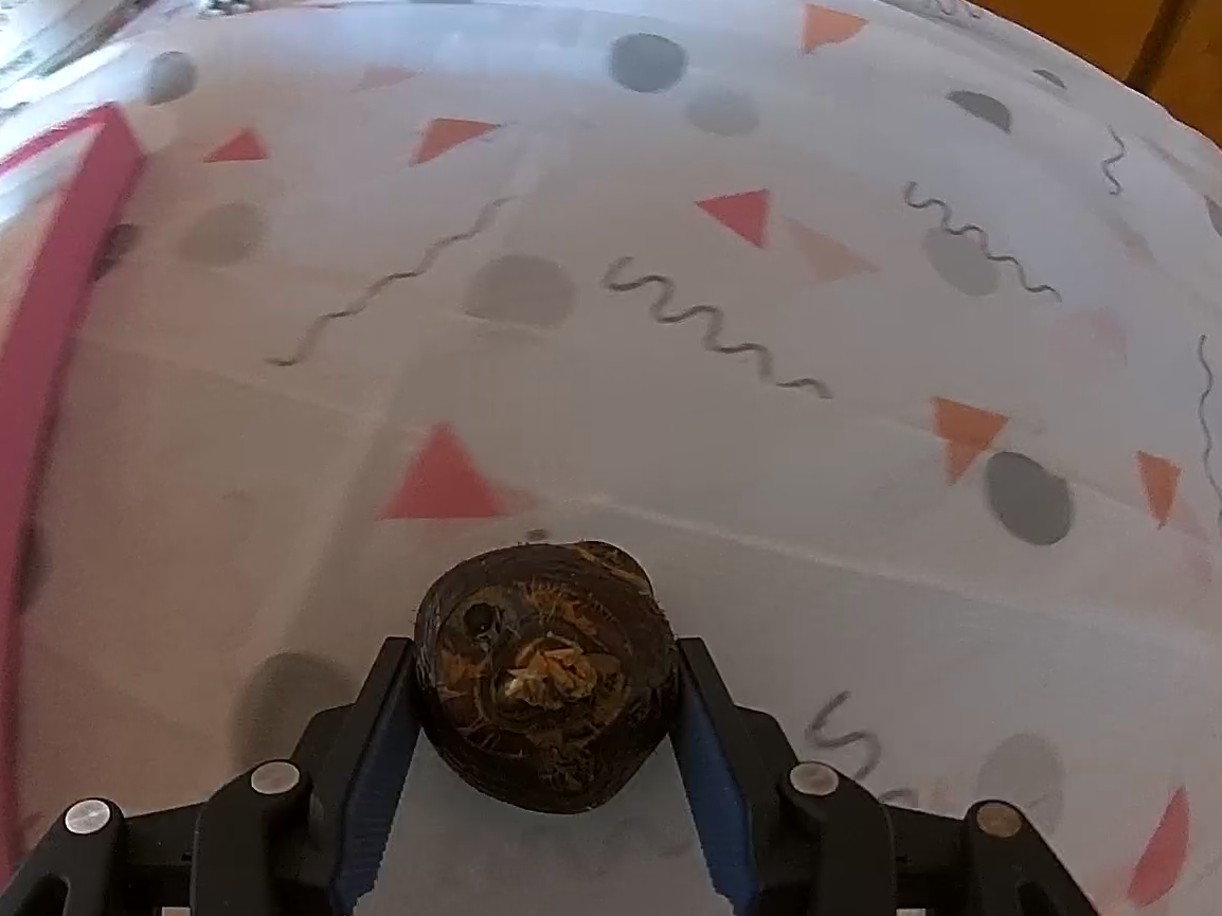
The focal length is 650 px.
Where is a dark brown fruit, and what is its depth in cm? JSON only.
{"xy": [546, 665], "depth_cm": 9.6}
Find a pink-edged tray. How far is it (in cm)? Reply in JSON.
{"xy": [17, 239], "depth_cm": 19.7}
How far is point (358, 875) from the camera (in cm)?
6.9
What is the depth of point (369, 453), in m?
0.150
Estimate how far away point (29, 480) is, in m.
0.142
